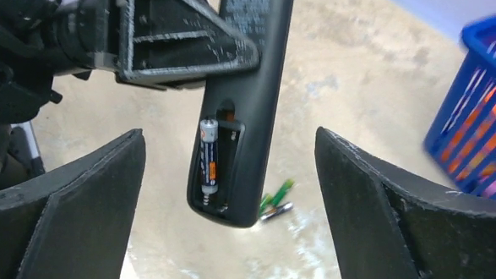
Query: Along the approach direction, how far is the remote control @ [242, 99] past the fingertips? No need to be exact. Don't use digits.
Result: four centimetres
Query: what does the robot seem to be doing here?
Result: it looks like it's changing the batteries in a remote control.
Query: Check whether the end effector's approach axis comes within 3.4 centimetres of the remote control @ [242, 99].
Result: yes
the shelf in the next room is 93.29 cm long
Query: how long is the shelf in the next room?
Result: 93.29 cm
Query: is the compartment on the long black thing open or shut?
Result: it's open, with no cover over it.
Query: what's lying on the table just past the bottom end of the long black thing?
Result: small green and dark cylinders
